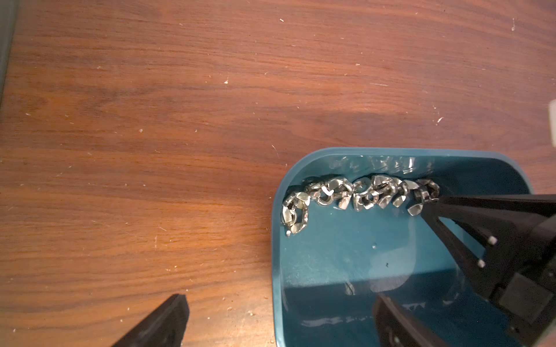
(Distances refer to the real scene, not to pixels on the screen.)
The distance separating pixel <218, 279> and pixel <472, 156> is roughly 24.4 cm.
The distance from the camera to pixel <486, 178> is 19.6 cm.
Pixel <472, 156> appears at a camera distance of 16.3 cm.
